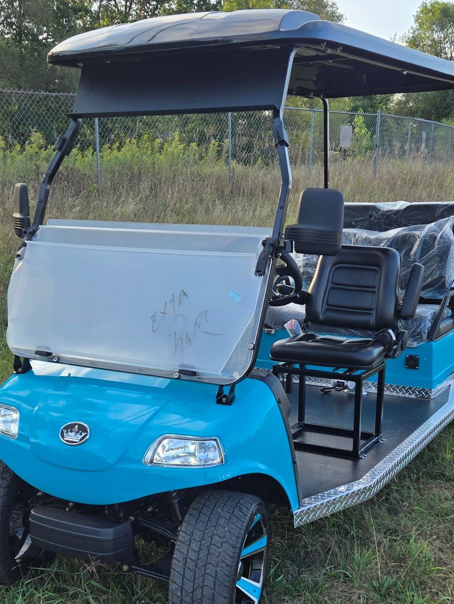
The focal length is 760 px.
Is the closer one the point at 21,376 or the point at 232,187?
the point at 21,376

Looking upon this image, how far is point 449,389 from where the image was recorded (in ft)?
14.5

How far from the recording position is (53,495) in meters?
2.56

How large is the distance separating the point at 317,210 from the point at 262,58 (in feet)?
2.00

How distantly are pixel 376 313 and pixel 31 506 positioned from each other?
2.08 m

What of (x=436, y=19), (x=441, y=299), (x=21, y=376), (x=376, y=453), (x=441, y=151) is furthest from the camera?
(x=436, y=19)

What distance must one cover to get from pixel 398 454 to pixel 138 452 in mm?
1447

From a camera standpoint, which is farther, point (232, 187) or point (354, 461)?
point (232, 187)

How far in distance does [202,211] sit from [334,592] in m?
6.42

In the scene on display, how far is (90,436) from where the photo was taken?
246 centimetres

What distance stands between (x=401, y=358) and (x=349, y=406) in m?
0.45

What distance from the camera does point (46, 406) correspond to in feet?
8.60

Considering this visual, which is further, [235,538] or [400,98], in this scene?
[400,98]

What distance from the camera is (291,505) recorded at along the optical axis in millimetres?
2719

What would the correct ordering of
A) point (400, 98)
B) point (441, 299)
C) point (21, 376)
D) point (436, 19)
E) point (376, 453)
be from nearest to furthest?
point (21, 376)
point (376, 453)
point (441, 299)
point (400, 98)
point (436, 19)

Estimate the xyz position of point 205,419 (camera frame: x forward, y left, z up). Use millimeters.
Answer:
(2482, 70, -388)

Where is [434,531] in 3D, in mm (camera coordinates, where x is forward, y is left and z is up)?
(3409, -964, -1065)

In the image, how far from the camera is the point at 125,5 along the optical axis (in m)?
35.6

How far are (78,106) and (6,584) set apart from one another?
1.95 meters

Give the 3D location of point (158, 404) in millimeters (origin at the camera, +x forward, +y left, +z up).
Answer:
(2558, 229, -346)

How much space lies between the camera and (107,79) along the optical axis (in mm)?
3245

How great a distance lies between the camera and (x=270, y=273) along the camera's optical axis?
274 cm

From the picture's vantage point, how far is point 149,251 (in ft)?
9.68
